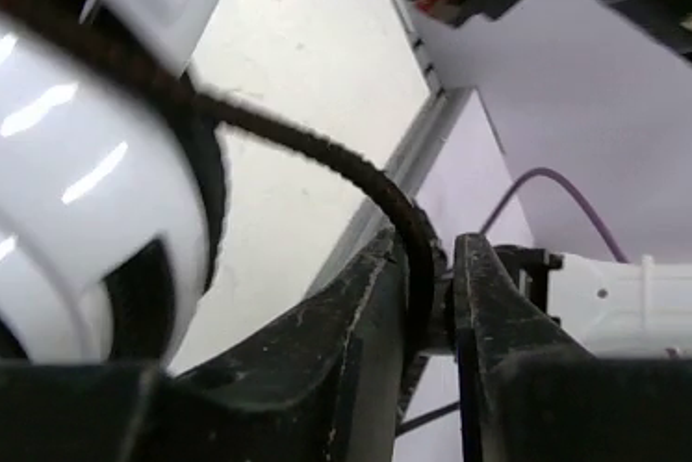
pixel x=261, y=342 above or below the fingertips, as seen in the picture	below
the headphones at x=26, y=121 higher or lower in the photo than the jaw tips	higher
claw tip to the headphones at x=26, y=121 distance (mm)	80
